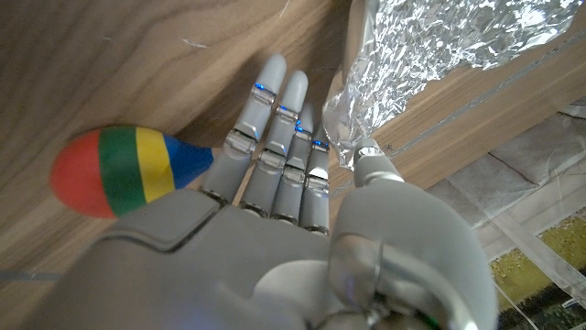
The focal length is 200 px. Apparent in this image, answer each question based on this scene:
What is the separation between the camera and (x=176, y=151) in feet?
0.482

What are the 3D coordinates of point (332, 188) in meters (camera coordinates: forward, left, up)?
(0.325, -0.058, -0.024)

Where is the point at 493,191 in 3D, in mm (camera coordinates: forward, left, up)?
(461, -445, -39)

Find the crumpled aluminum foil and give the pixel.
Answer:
[458, 41]

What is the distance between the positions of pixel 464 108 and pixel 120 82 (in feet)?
1.332

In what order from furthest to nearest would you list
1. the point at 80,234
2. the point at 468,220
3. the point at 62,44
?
the point at 468,220
the point at 80,234
the point at 62,44

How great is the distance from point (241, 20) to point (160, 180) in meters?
0.110

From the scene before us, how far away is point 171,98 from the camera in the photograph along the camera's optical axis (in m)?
0.147

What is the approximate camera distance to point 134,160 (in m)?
0.127

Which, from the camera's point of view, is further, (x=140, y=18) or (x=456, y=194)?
(x=456, y=194)

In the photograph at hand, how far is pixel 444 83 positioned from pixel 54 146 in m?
0.369

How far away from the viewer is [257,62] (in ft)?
0.496

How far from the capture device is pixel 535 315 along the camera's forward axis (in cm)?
36.6

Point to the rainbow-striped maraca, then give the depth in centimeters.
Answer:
[120,170], 12.4 centimeters

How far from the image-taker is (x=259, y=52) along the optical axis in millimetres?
147

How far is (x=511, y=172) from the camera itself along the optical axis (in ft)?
1.503

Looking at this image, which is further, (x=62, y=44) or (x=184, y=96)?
(x=184, y=96)

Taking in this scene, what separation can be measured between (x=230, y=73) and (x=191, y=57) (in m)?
0.026

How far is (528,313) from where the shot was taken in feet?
1.218
